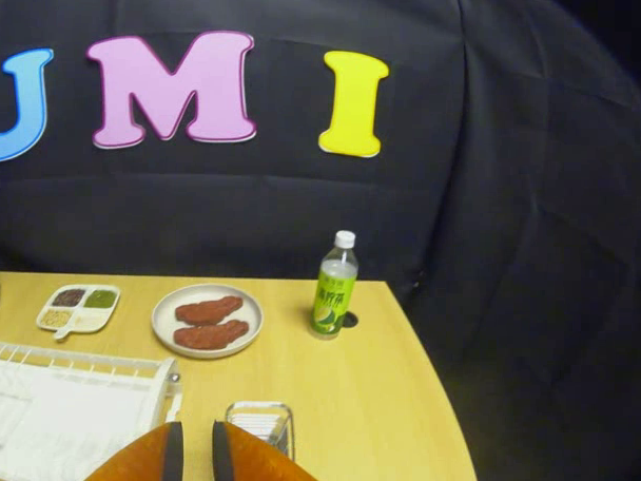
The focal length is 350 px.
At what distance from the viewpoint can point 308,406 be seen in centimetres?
44.0

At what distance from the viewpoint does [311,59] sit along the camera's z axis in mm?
686

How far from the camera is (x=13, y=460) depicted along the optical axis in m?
0.21

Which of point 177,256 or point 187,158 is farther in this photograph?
point 177,256

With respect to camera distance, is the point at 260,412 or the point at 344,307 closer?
the point at 260,412

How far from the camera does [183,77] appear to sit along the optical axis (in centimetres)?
61.7

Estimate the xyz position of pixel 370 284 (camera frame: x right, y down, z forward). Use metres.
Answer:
(0.116, 0.108, 0.777)

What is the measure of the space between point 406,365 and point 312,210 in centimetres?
46.5

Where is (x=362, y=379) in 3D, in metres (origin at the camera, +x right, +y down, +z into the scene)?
(0.079, 0.242, 0.507)

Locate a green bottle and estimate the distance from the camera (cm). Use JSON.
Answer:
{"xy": [334, 288], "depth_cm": 54.1}

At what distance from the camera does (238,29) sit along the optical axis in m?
0.61

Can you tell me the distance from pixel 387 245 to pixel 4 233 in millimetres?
1025

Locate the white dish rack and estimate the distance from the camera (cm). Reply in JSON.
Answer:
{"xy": [24, 409], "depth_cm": 29.0}

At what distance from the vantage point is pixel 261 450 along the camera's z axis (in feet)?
0.34

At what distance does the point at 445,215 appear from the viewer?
97.5 cm

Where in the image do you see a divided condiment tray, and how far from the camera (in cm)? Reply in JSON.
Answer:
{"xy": [78, 307], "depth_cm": 52.2}

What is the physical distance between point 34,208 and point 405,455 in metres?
0.93

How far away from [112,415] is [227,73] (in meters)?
0.75

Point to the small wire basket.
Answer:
[260,423]

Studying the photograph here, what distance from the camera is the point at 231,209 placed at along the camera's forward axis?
0.78m
